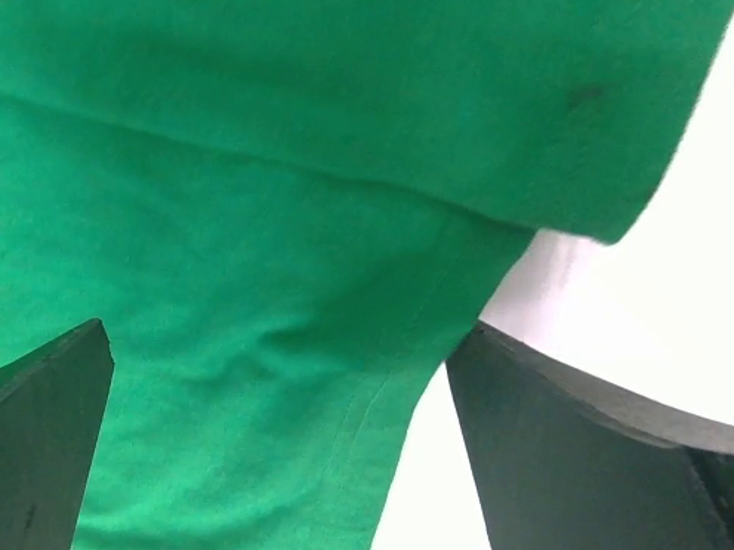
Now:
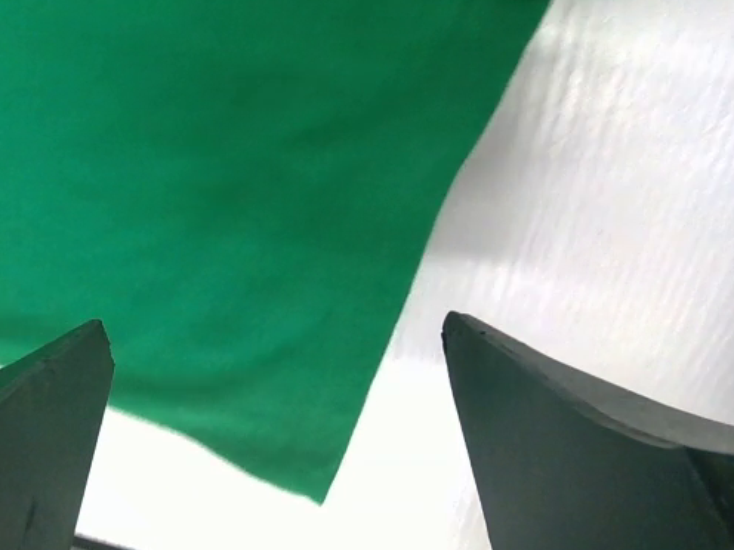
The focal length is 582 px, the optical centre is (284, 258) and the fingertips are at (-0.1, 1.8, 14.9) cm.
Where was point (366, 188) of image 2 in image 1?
[346, 379]
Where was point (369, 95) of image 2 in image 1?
[345, 299]
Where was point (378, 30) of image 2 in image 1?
[351, 244]
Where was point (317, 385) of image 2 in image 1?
[320, 540]
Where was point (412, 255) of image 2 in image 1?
[397, 433]
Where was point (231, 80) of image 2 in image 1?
[200, 288]
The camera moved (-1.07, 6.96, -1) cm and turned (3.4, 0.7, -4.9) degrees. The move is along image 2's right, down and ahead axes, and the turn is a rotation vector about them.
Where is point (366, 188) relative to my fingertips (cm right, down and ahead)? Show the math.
Match in image 1: (346, 379)
Lens distortion: small
Without the rotation = (346, 379) rotated by (-3.4, -0.7, 4.9) degrees = (327, 420)
Disparity in y = 420 - 188 = 232 px
Pixels from centre = 420 - 258 = 162 px
Depth = (focal length * move down - pixels from centre * move ahead) / disparity = (582 * 6.96 - 162 * (-1)) / 232 = (4050.72 - (-162)) / 232 = 4212.72 / 232 = 18.2 cm
Right of the camera = (x - centre x) * depth / focal length = (366 - 284) * 18.2 / 582 = 2.6 cm
Down from the camera = (y - centre y) * depth / focal length = (188 - 258) * 18.2 / 582 = -2.2 cm
Offset = (right, down, depth) - fingertips = (2.6, -2.2, 18.2) - (-0.1, 1.8, 14.9) = (2.7, -4.0, 3.3) cm
Between the fingers? no
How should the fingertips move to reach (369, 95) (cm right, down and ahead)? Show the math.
Match in image 1: (345, 299)
Lens distortion: small
Without the rotation = (345, 299) rotated by (-3.4, -0.7, 4.9) degrees = (333, 339)
Disparity in y = 339 - 95 = 244 px
Pixels from centre = 339 - 258 = 81 px
Depth = (focal length * move down - pixels from centre * move ahead) / disparity = (582 * 6.96 - 81 * (-1)) / 244 = (4050.72 - (-81)) / 244 = 4131.72 / 244 = 16.9 cm
Right of the camera = (x - centre x) * depth / focal length = (369 - 284) * 16.9 / 582 = 2.5 cm
Down from the camera = (y - centre y) * depth / focal length = (95 - 258) * 16.9 / 582 = -4.7 cm
Offset = (right, down, depth) - fingertips = (2.5, -4.7, 16.9) - (-0.1, 1.8, 14.9) = (2.6, -6.5, 2.0) cm
Between the fingers? no
